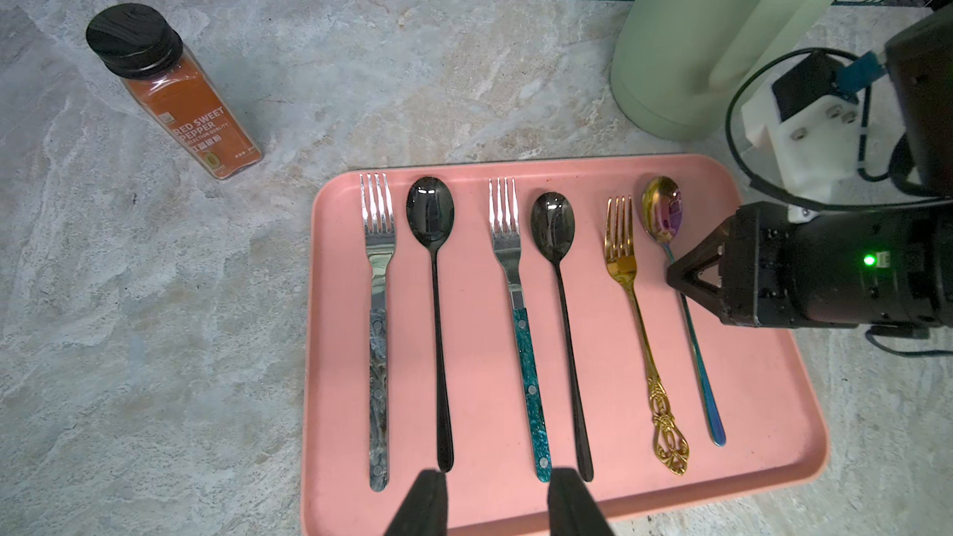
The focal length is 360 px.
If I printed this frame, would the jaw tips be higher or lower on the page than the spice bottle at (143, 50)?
Lower
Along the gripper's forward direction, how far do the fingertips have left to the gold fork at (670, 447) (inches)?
4.7 inches
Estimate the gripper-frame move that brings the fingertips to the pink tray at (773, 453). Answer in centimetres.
20.9 centimetres to the right, 14.4 centimetres down and 12.3 centimetres forward
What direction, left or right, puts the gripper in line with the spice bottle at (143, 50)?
Left
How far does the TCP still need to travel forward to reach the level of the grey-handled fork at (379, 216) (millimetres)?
225 millimetres
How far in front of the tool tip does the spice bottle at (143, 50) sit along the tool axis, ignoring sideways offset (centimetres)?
18.3 centimetres
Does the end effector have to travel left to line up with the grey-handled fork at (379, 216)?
Yes
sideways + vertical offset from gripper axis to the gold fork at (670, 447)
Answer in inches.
5.0 inches to the right and 5.3 inches down
